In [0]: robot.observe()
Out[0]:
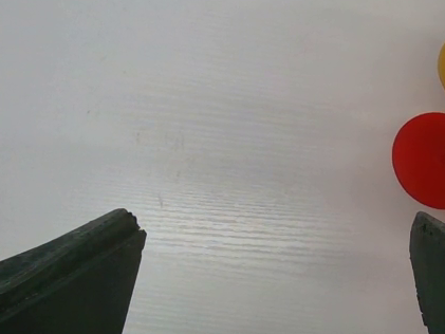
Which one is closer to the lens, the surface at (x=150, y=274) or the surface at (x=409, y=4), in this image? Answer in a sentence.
Comparing the surface at (x=150, y=274) and the surface at (x=409, y=4), the smaller distance from the camera belongs to the surface at (x=150, y=274).
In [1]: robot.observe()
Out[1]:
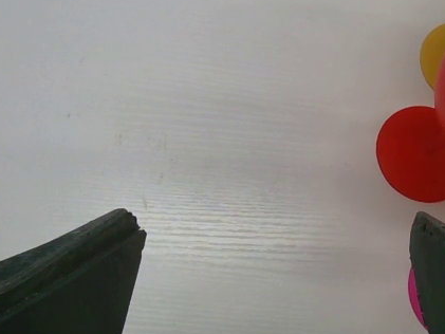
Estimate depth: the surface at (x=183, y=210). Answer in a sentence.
The camera sees the surface at (x=183, y=210) at a depth of 317 mm.
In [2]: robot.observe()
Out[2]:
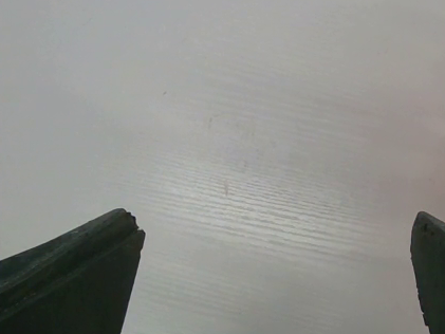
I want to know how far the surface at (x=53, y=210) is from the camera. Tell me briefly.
The depth of the surface at (x=53, y=210) is 322 mm.
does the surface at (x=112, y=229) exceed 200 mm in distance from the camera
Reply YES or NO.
NO.
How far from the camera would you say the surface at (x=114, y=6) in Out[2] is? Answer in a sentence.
The estimated depth of the surface at (x=114, y=6) in Out[2] from the camera is 351 mm.
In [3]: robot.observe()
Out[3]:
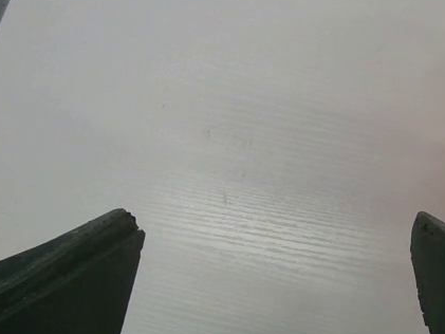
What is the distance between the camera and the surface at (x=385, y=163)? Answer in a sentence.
The photo places the surface at (x=385, y=163) at a depth of 315 mm.
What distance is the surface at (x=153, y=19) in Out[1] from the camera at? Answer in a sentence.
Relative to the camera, the surface at (x=153, y=19) in Out[1] sits at a depth of 353 mm.
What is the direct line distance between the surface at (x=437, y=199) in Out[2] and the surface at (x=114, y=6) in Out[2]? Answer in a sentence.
distance from the surface at (x=437, y=199) in Out[2] to the surface at (x=114, y=6) in Out[2] is roughly 271 mm
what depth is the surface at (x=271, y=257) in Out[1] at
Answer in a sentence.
The range from the camera to the surface at (x=271, y=257) in Out[1] is 308 mm.
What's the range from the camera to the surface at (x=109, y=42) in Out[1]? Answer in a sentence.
From the look of it, the surface at (x=109, y=42) in Out[1] is 348 mm from the camera.
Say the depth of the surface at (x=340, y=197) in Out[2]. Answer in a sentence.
In camera coordinates, the surface at (x=340, y=197) in Out[2] has a depth of 307 mm.
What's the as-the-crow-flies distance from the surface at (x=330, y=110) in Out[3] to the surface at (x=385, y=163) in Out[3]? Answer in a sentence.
The surface at (x=330, y=110) in Out[3] and the surface at (x=385, y=163) in Out[3] are 55 mm apart.
